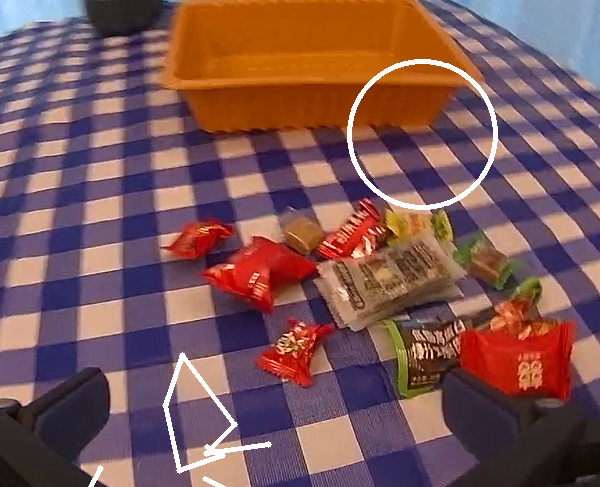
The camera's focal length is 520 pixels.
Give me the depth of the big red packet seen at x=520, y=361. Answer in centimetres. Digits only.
24.4
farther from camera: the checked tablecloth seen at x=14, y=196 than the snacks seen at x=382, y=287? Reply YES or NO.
YES.
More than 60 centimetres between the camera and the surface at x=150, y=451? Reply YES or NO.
NO.
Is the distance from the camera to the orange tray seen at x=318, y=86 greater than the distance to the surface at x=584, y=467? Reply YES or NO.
YES.
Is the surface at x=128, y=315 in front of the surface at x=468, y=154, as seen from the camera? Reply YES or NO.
YES.
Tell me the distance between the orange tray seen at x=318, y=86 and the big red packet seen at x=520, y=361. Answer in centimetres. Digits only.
26.6
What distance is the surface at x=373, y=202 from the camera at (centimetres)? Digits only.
38.1
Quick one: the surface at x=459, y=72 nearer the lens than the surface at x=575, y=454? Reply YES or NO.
NO.
